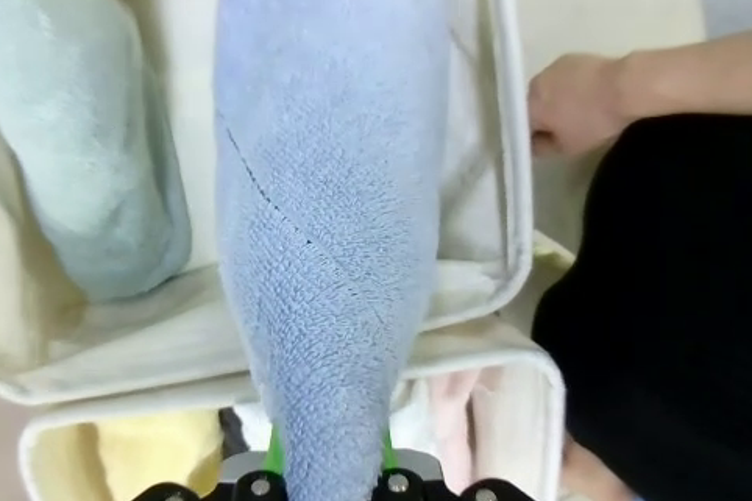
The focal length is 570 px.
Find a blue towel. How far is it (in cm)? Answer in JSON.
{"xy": [333, 35], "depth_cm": 14.1}
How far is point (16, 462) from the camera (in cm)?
38.5
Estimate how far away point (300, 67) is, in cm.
13.9
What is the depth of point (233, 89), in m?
0.15
